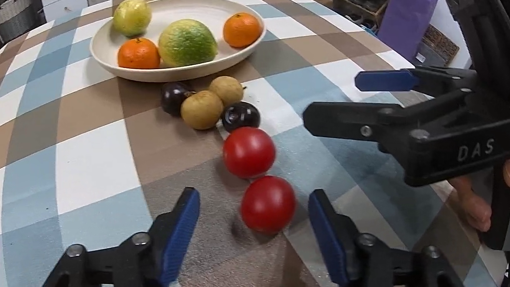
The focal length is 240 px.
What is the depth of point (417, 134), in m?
0.06
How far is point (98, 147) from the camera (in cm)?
16.6
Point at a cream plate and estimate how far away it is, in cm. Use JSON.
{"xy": [212, 10], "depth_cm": 31.6}
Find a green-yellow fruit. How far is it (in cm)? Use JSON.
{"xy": [186, 42], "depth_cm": 19.6}
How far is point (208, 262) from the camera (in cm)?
12.5
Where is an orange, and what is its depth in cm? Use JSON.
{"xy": [241, 30], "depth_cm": 25.0}
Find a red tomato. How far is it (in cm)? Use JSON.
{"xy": [269, 201], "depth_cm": 12.3}
